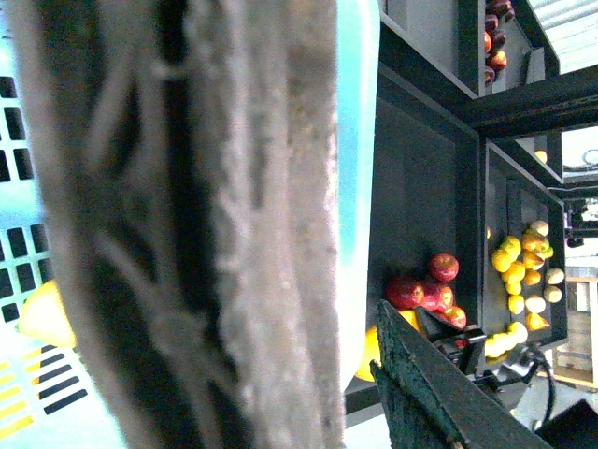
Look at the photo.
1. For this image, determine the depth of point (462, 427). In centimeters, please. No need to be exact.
Around 6 cm.
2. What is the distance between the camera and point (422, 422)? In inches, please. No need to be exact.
Around 3 in.
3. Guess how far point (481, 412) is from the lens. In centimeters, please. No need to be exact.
Around 6 cm.
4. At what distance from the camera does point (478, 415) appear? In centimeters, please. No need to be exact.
Around 6 cm.
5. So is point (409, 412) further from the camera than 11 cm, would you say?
No.
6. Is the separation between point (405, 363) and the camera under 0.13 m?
Yes.
